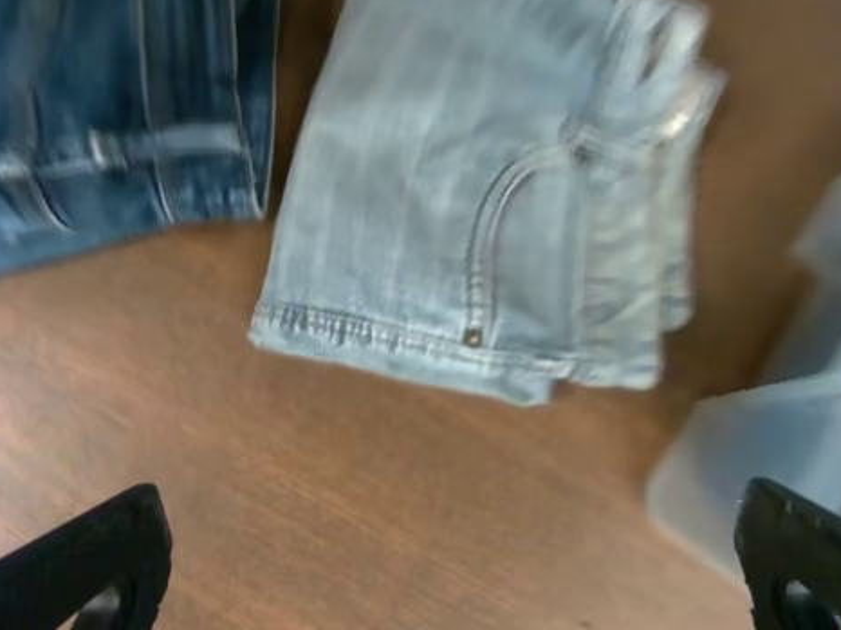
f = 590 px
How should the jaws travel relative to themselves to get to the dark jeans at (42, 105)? 173 millimetres to the left, 41 millimetres up, 182 millimetres forward.
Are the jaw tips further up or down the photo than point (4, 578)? Up.
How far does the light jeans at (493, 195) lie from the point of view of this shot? Around 277 millimetres.
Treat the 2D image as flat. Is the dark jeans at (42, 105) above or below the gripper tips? Above.
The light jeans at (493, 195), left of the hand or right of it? Right.
